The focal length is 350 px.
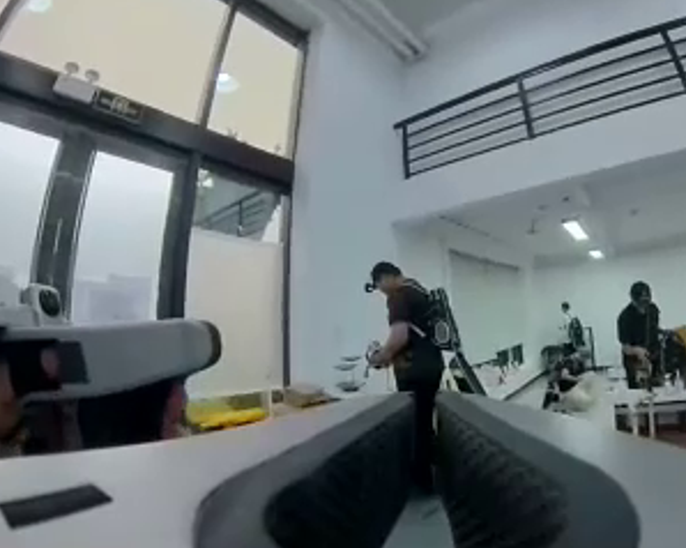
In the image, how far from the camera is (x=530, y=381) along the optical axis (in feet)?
22.632

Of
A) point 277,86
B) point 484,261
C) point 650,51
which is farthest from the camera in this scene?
point 484,261

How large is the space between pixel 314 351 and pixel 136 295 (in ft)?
4.820

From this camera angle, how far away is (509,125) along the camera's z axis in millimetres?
3134

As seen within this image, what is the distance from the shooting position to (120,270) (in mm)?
2386

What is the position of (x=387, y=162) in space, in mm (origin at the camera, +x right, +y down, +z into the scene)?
(510, -1334, 4001)

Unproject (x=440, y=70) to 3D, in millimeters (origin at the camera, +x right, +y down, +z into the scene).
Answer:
(1185, -2643, 3900)

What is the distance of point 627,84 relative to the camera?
2.244 meters

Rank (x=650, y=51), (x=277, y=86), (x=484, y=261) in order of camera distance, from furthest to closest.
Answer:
(x=484, y=261)
(x=277, y=86)
(x=650, y=51)

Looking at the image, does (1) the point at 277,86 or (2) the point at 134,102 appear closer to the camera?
(2) the point at 134,102

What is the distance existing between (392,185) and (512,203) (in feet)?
4.702

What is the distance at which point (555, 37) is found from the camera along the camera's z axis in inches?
108.80

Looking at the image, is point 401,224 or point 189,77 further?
point 401,224

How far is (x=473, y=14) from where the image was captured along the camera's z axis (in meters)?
3.526

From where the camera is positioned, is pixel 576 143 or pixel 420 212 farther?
pixel 420 212

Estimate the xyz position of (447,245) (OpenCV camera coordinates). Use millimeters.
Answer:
(1489, -398, 4812)

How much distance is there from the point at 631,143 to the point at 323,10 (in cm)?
364.0

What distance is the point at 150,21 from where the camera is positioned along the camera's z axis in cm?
257.7

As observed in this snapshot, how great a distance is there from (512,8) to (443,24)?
0.956m

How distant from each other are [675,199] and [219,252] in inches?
210.65

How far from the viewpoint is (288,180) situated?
3.356 meters

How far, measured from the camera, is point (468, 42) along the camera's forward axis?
11.846 feet

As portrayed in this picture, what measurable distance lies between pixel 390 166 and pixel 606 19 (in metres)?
3.004
